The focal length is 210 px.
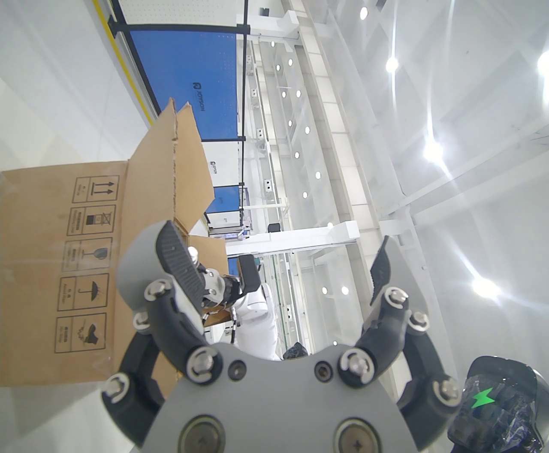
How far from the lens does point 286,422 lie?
0.05 metres

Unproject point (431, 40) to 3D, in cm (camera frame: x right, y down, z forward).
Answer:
(261.3, -322.2, 320.8)

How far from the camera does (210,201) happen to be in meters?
0.54

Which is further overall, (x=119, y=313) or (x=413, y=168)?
(x=413, y=168)

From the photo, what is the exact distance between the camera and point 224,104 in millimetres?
2607

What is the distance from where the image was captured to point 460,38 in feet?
9.15

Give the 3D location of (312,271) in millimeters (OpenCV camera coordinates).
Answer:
(1056, 1473, 6664)

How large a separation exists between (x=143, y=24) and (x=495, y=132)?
14.387 feet

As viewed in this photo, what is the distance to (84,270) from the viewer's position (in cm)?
19.6

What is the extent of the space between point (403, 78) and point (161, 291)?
17.502ft

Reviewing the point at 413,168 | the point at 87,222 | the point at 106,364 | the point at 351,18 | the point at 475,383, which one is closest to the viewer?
the point at 106,364

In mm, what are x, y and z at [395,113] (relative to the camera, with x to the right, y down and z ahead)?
(2345, -2294, 4063)

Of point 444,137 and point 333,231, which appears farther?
point 333,231

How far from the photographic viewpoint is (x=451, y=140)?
3.21 metres

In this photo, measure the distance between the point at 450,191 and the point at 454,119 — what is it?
1.16m

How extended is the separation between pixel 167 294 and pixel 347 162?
17.739 feet

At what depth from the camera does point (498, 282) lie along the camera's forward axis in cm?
264.0

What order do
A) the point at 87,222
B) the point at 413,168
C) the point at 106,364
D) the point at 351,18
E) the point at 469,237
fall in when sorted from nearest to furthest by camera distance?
the point at 106,364 → the point at 87,222 → the point at 469,237 → the point at 413,168 → the point at 351,18

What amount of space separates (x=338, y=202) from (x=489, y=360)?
5.15 metres

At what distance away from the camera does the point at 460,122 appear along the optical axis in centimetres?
306.2

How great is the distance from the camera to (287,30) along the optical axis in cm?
566.6

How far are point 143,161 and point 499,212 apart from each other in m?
4.04

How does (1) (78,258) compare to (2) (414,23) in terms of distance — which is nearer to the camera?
(1) (78,258)
